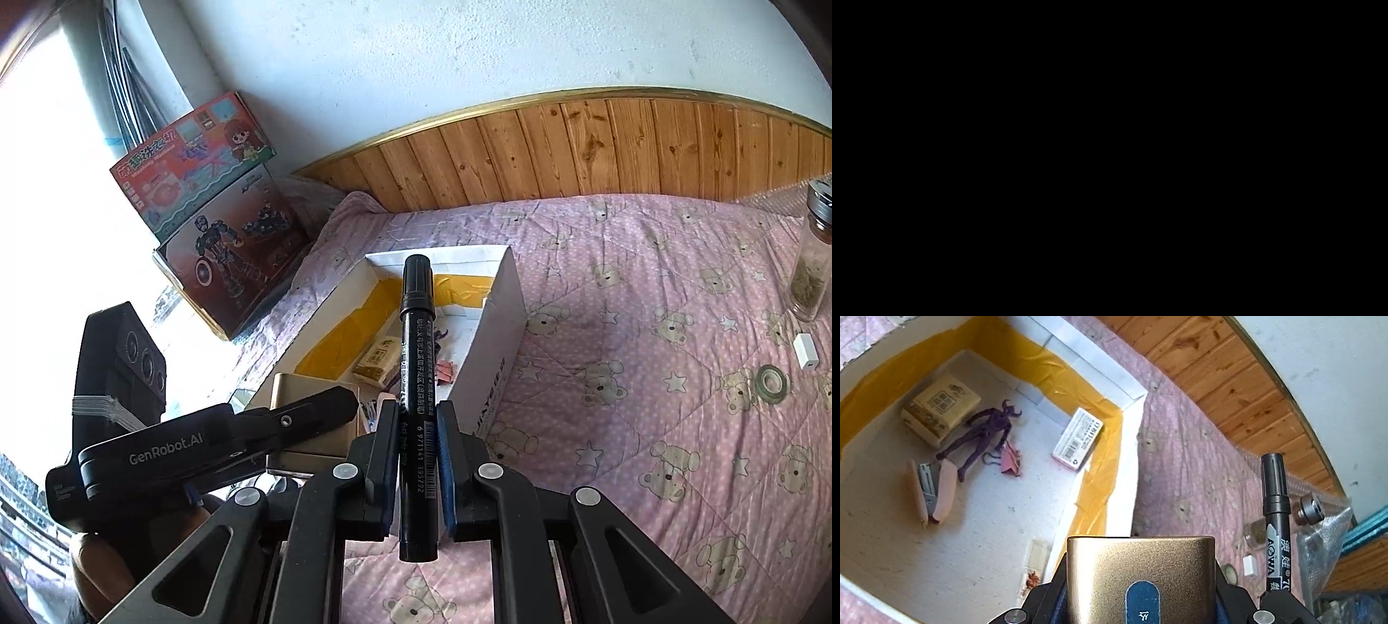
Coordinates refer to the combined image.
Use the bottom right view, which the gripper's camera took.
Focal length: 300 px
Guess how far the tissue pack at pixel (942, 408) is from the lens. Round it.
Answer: 0.24 m
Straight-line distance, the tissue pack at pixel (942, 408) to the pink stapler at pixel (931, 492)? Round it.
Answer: 0.09 m
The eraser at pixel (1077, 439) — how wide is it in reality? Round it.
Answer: 0.04 m
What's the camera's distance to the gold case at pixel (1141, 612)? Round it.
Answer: 0.08 m
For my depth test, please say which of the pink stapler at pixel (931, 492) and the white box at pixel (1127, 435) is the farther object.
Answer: The white box
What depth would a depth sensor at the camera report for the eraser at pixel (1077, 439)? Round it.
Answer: 0.35 m
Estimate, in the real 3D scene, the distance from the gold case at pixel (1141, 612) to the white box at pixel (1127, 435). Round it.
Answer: 0.24 m
